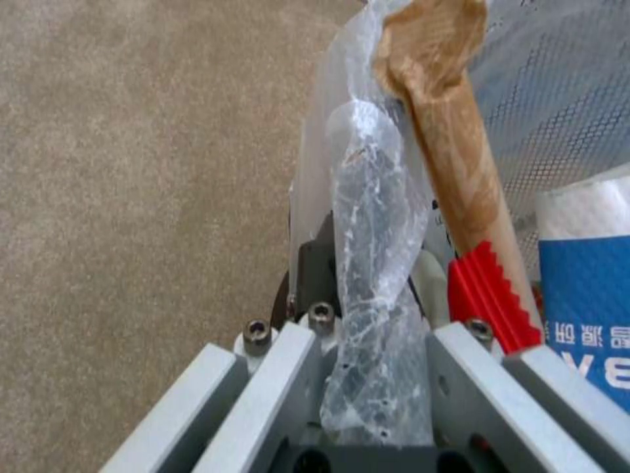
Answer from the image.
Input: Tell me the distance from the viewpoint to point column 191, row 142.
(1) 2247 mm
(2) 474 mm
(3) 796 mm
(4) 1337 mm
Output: 2
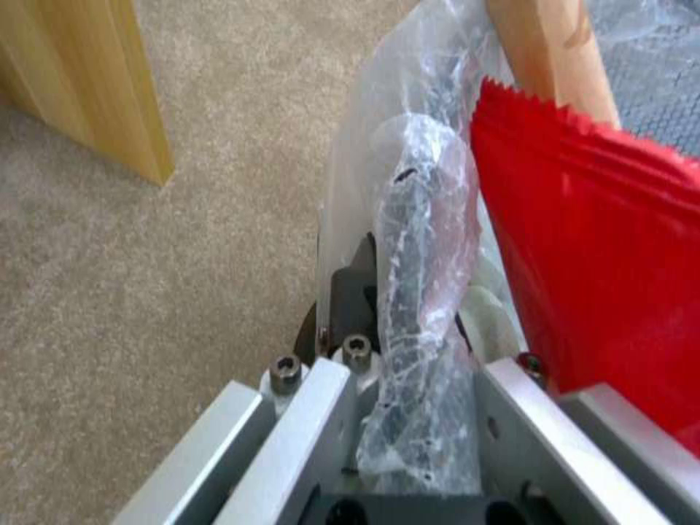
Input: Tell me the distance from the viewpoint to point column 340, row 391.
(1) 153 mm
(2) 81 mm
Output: 2
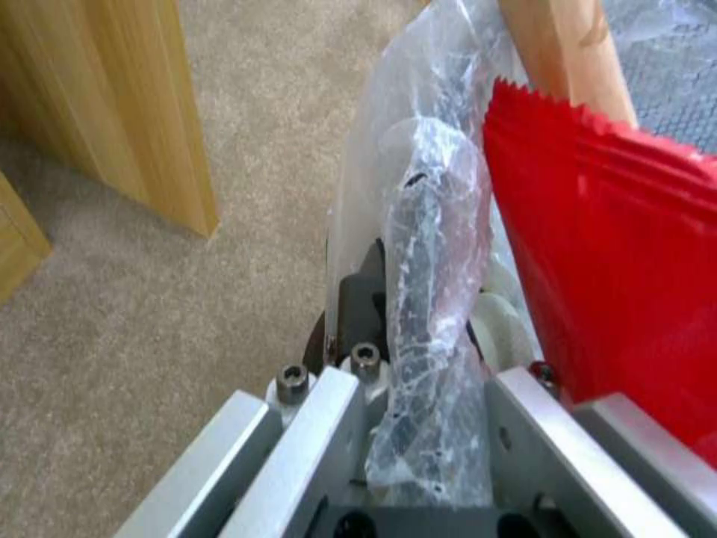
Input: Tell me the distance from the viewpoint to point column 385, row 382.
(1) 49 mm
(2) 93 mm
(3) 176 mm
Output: 2
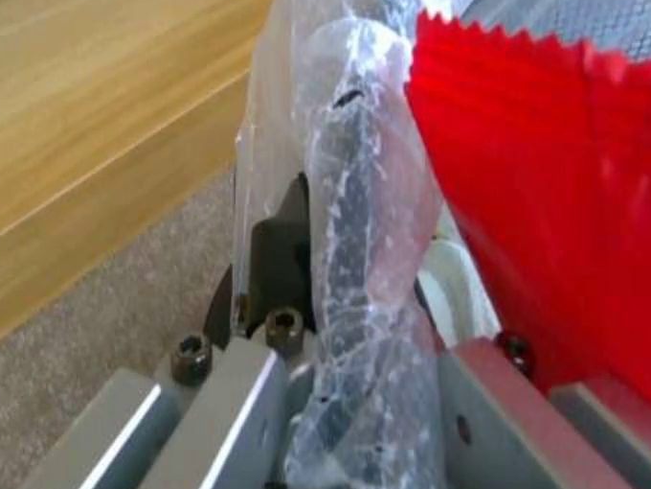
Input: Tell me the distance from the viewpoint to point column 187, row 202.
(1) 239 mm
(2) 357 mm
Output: 2
